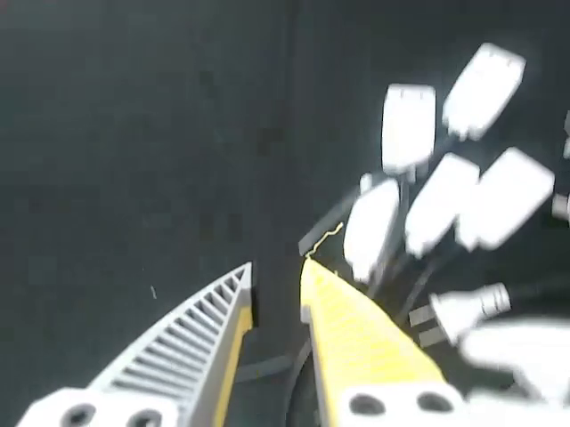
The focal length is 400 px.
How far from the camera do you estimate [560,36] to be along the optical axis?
26.6cm

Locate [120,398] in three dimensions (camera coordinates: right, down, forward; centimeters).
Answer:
(-2.8, 3.4, 7.3)

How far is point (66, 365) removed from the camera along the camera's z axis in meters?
0.259

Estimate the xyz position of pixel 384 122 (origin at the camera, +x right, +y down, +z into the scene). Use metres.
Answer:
(0.070, -0.055, 0.261)

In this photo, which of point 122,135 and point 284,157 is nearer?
point 284,157

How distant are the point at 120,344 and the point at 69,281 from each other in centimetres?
5.8

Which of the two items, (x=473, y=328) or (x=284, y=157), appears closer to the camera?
(x=473, y=328)

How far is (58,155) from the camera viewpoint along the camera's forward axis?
302 mm

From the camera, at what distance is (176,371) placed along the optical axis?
83 mm

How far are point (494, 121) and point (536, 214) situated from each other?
6.3 cm

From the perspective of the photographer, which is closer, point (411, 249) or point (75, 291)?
point (411, 249)

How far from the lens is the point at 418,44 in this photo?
0.917 feet

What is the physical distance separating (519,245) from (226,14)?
25.9cm

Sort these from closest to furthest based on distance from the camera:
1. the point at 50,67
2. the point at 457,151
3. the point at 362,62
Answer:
the point at 457,151
the point at 362,62
the point at 50,67

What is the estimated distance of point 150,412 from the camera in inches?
2.74

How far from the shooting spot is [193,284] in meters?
0.258

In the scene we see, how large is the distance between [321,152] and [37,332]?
22.1 centimetres

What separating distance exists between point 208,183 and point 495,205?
0.175m

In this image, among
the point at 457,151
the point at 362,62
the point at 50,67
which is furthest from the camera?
the point at 50,67

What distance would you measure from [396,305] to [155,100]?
0.720 feet

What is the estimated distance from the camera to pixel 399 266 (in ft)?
0.791

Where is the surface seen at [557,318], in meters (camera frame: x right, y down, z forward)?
(0.154, 0.061, 0.222)

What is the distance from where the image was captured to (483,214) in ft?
0.743
